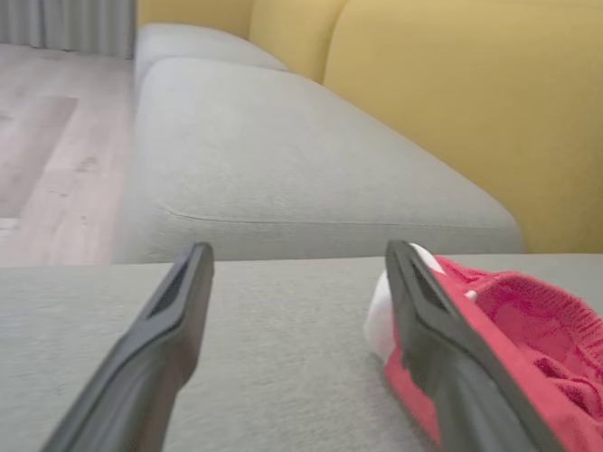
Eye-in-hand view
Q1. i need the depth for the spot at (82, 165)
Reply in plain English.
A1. From where the picture was taken, the spot at (82, 165) is about 1.35 metres away.

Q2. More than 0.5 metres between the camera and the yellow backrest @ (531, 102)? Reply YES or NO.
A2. YES

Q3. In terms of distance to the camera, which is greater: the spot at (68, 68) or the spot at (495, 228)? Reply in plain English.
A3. Of the spot at (68, 68) and the spot at (495, 228), the more distant from the viewpoint is the spot at (68, 68).

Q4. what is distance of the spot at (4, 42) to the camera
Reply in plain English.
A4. The scene depth at the spot at (4, 42) is 2.88 metres.

